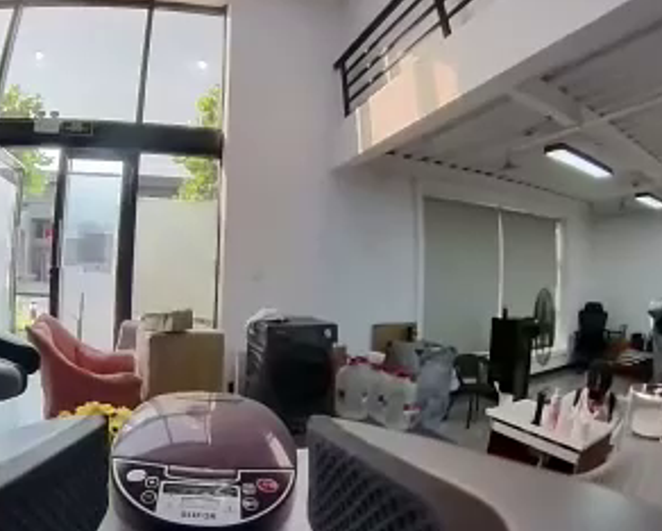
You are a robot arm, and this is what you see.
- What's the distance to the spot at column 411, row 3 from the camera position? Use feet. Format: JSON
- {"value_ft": 8.9}
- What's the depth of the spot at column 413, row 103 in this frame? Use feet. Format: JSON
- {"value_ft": 8.5}
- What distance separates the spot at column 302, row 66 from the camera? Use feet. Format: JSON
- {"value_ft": 12.0}
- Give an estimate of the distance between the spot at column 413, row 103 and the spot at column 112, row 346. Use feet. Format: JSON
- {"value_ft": 11.4}
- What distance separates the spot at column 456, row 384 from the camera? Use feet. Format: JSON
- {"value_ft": 13.4}
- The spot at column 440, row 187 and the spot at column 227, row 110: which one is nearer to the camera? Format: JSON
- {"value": "spot at column 227, row 110"}
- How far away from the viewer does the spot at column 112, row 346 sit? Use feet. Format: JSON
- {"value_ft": 9.5}
